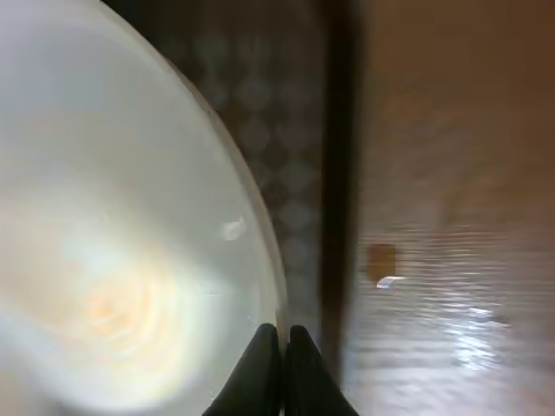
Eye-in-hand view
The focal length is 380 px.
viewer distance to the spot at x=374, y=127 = 15.8 cm
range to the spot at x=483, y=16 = 14.8 cm
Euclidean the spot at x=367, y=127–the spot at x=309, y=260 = 6.4 cm
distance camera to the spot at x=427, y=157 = 16.1 cm
